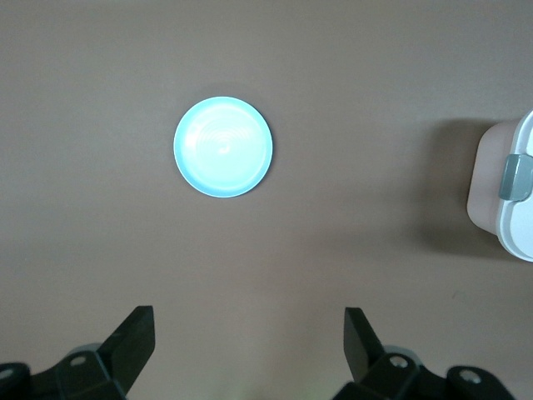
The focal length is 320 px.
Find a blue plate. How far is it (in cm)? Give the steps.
Location: (222, 139)
Endpoints: (223, 97), (223, 197)
Apparent size = 197 - 97 = 100 px
True size ≈ 18.5 cm
Distance from the camera = focal length · true size / apparent size = 320 · 18.5 / 100 = 59.2 cm
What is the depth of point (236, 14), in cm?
58.0
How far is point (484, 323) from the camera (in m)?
0.644
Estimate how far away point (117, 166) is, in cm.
63.0
